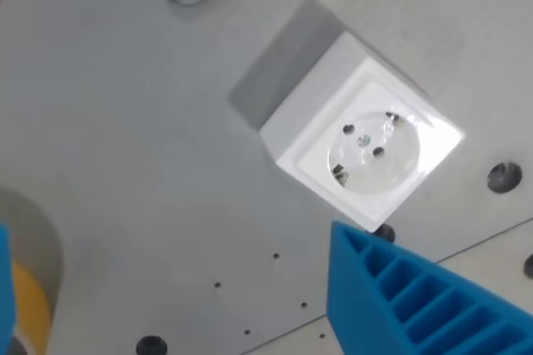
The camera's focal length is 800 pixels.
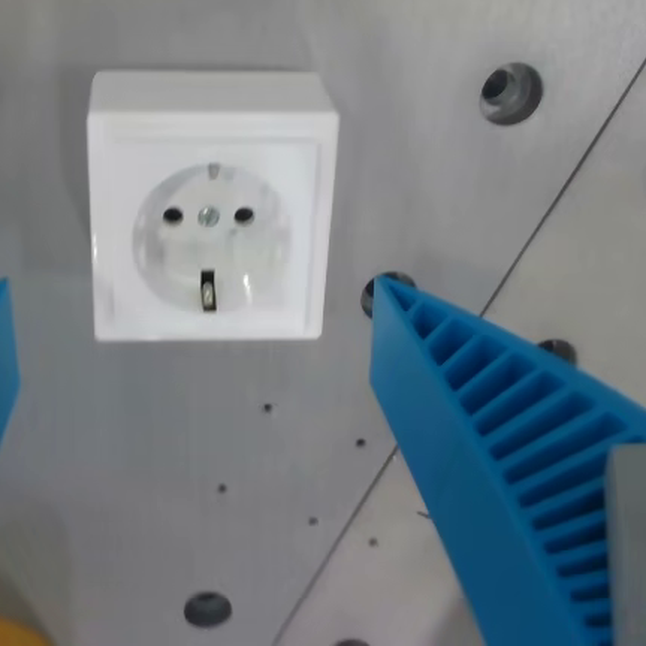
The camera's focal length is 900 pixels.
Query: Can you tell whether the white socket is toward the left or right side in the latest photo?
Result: left
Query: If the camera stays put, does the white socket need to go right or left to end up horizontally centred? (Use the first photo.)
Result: left
